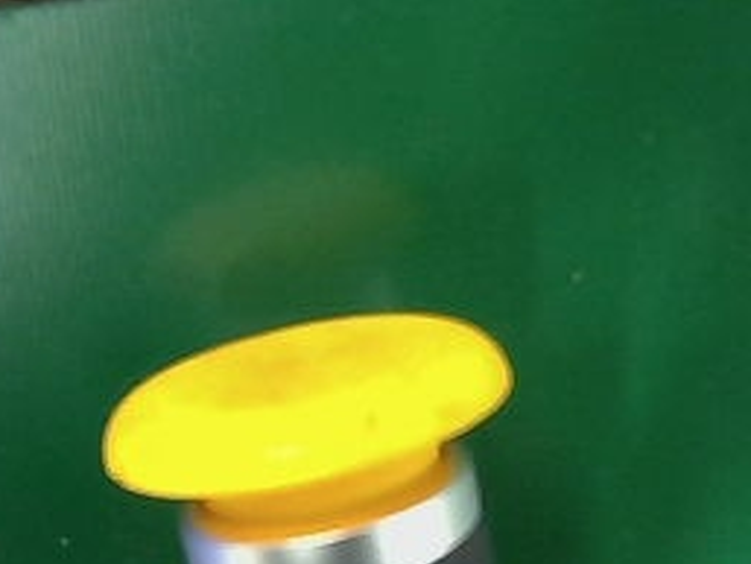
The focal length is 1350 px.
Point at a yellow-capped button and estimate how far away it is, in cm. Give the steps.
Location: (302, 428)
Edges: (105, 465), (510, 389)
Span in pixels = sqrt((510 - 105)**2 + (465 - 389)**2) = 412 px
Real span ~ 4.4 cm
Distance from the camera = focal length * real span / span in pixels = 1350 * 4.4 / 412 = 14.4 cm
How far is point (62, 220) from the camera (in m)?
0.160
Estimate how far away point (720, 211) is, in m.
0.165
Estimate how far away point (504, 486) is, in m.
0.172
